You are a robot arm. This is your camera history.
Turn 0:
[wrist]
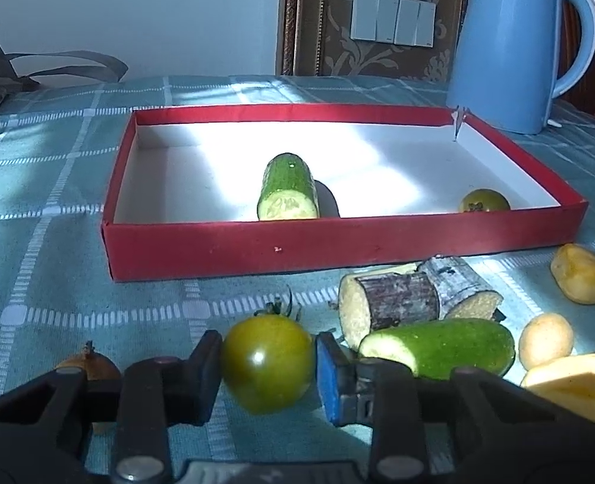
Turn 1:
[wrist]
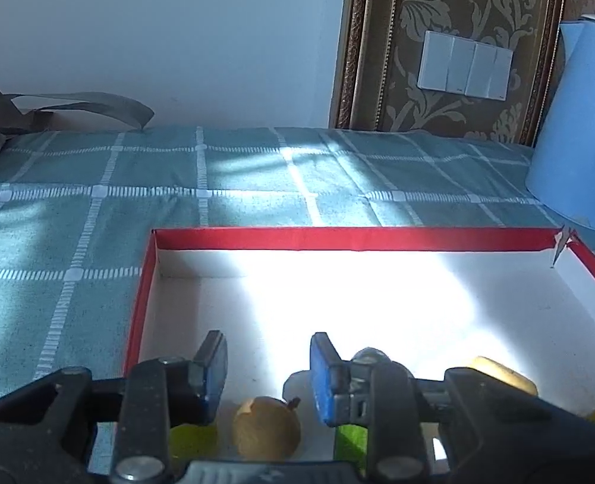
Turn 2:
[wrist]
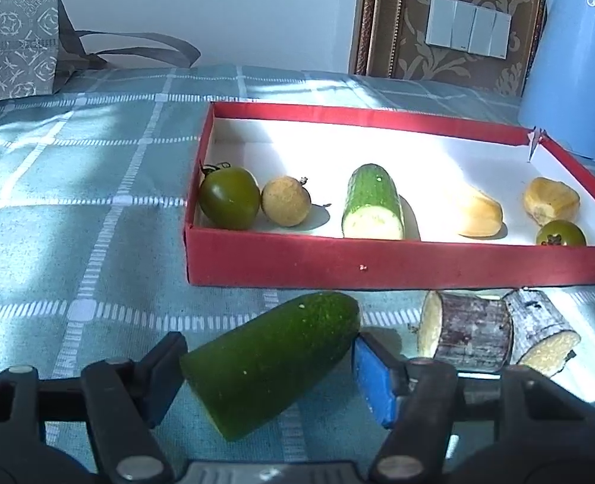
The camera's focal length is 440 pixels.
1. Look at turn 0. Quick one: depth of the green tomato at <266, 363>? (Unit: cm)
13.4 cm
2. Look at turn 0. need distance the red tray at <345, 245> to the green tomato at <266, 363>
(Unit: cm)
10.5 cm
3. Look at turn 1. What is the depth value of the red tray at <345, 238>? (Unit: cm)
28.4 cm
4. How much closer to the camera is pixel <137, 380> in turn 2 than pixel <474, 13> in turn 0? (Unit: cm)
40.6 cm
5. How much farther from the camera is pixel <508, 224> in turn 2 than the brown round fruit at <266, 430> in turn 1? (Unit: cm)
14.3 cm
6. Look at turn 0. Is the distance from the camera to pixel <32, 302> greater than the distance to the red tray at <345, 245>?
No
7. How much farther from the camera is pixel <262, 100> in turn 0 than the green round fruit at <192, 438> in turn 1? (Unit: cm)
35.9 cm
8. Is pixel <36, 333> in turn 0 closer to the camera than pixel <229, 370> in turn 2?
No
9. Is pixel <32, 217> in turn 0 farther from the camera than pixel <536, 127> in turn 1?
No
